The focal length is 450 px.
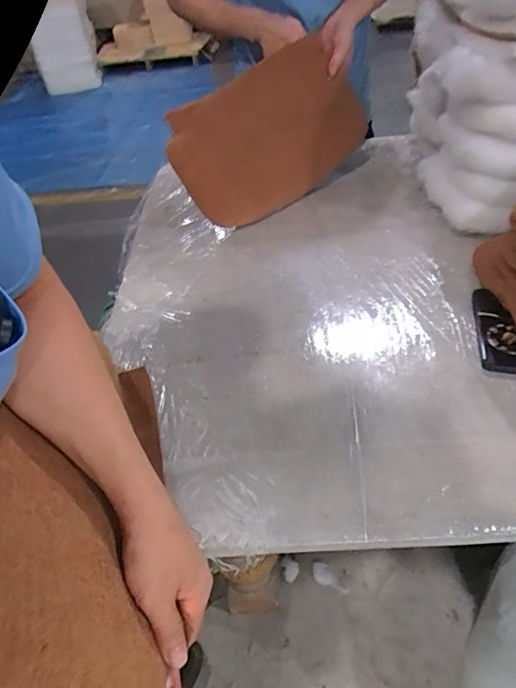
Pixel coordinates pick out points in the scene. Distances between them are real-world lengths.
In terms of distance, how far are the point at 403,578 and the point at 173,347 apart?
2.932 feet

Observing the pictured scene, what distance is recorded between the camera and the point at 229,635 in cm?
106.7

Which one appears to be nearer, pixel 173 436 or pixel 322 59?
pixel 173 436

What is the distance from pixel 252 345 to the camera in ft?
2.212

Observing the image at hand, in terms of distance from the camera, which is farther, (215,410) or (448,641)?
(448,641)

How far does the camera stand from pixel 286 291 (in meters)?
0.761

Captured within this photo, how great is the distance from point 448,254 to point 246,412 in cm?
46.3

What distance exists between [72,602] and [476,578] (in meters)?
1.064

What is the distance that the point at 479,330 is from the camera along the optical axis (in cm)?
65.5

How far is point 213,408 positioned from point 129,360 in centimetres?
16.2

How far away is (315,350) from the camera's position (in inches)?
25.84

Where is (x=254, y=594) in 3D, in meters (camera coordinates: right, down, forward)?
(-0.009, 0.579, 1.043)

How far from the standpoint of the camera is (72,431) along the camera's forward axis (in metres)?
0.403

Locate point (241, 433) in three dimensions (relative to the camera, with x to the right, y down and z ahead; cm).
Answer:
(-2.1, 11.3, 56.5)

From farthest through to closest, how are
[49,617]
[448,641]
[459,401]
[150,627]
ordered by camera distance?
[448,641], [459,401], [150,627], [49,617]

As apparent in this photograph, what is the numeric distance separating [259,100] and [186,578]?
34.18 inches

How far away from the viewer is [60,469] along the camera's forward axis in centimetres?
40.5

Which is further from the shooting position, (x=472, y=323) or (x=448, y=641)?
(x=448, y=641)

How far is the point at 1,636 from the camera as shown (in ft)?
0.881

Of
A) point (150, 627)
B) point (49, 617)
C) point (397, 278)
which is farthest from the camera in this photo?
point (397, 278)

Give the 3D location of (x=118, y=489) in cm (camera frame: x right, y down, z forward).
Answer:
(-12.1, 12.6, 39.0)

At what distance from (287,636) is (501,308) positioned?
0.905 meters

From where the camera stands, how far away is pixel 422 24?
86.4 centimetres
